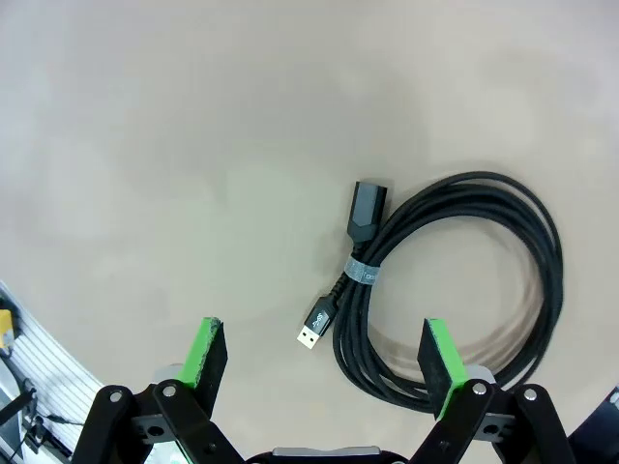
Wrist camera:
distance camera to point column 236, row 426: 25.8cm
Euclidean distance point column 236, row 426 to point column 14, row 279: 27.5cm
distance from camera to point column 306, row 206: 20.6cm
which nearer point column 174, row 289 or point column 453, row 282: Point column 453, row 282
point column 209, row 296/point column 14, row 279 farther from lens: Point column 14, row 279
